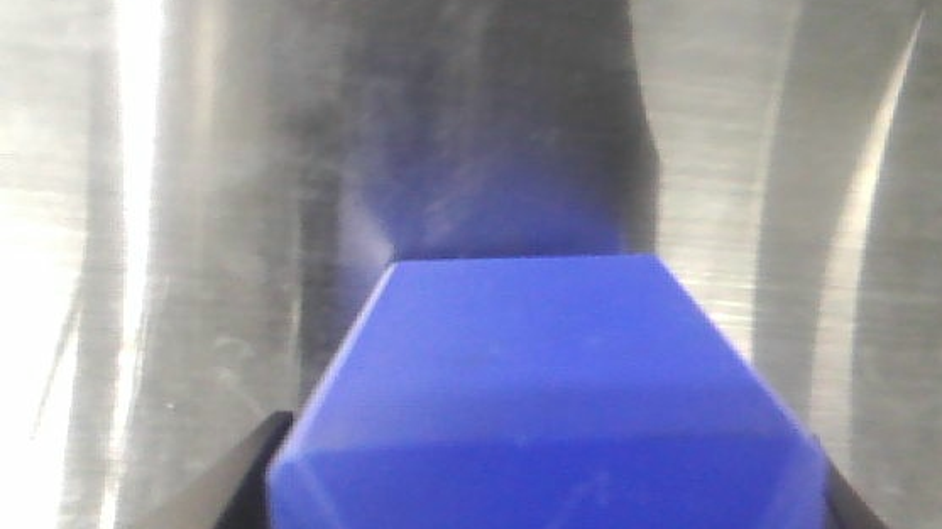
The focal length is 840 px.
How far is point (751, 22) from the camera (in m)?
0.132
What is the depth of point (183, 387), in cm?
13.2
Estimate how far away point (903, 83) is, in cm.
13.9
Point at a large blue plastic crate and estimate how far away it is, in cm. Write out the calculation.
Pixel: (538, 479)
Endpoints: (271, 500), (821, 500)
Size in pixels = 821 - 271 = 550 px
True size ≈ 4.5 cm
Distance = focal length · true size / size in pixels = 840 · 4.5 / 550 = 6.9 cm
